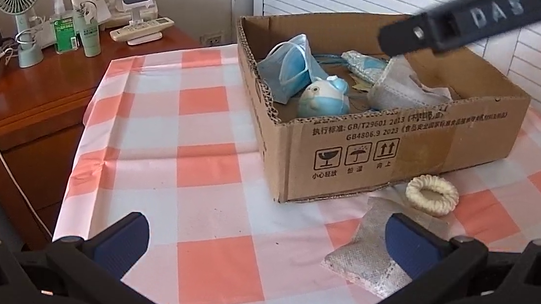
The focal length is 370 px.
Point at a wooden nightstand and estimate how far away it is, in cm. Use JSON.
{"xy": [36, 107], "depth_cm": 49.4}
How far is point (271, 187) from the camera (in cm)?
27.5
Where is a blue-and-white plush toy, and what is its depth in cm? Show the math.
Position in the image: (324, 98)
Edges: (300, 97), (346, 94)
Span in pixels = √((346 - 300)² + (97 - 94)²) = 46 px
Physical span ≈ 3.8 cm
Distance = focal length · physical span / span in pixels = 370 · 3.8 / 46 = 30.6 cm
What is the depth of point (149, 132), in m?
0.349
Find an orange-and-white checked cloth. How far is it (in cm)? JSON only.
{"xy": [169, 146], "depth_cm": 33.2}
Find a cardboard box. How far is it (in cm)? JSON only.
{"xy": [315, 157], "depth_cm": 25.1}
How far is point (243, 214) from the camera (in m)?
0.271
